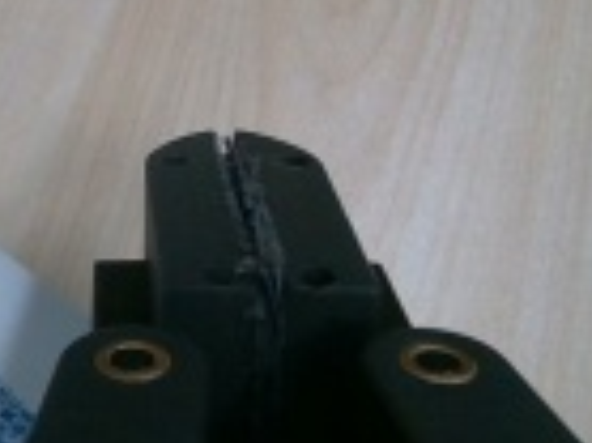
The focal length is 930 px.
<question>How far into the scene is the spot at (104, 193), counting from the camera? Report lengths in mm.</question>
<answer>132 millimetres</answer>
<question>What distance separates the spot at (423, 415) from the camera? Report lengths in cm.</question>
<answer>7 centimetres</answer>
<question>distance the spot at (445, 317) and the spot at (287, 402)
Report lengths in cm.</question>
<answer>7 centimetres</answer>
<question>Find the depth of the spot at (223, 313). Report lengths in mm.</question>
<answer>79 millimetres</answer>
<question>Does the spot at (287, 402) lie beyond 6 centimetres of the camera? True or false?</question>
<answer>True</answer>
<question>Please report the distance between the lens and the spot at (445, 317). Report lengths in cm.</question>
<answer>14 centimetres</answer>
